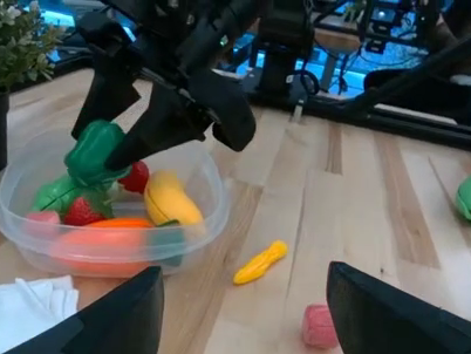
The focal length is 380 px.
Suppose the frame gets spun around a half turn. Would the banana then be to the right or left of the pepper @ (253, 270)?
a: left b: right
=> b: right
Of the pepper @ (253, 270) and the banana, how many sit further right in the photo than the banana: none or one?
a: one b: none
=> a: one
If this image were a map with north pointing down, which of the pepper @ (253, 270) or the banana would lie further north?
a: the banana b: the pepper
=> b: the pepper
